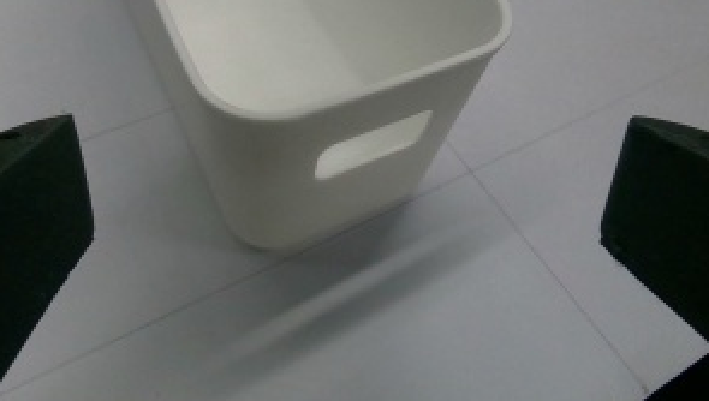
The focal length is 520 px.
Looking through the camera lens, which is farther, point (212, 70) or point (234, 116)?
point (212, 70)

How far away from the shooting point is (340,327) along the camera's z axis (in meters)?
0.200

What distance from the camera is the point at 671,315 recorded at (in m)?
0.221

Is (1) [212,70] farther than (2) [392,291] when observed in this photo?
Yes

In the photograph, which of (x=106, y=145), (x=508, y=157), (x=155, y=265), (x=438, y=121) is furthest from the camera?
(x=508, y=157)

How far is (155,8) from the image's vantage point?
14.8 cm

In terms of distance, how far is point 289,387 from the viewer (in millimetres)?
187

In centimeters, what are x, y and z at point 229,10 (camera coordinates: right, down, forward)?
(-6.8, -10.4, 27.6)

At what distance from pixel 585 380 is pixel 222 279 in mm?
141

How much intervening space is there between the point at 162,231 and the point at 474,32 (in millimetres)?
141

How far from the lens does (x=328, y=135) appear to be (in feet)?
0.472

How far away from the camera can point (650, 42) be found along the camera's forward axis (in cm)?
30.1

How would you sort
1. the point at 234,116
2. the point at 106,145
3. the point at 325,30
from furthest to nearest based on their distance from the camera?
the point at 325,30 > the point at 106,145 > the point at 234,116

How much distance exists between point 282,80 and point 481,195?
0.362 feet

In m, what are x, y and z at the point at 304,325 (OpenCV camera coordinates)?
(-0.020, 0.047, 0.198)

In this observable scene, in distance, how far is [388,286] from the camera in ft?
0.689

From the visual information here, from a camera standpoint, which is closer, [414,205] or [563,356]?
[563,356]

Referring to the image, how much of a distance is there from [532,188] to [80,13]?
0.246 metres

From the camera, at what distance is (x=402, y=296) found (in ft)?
0.685

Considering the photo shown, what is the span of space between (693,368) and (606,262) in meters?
0.047

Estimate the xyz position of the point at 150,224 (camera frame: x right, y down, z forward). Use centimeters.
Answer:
(-8.5, 1.0, 21.0)

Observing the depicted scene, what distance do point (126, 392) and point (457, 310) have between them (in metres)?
0.126

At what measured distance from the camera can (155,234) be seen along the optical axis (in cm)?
20.8
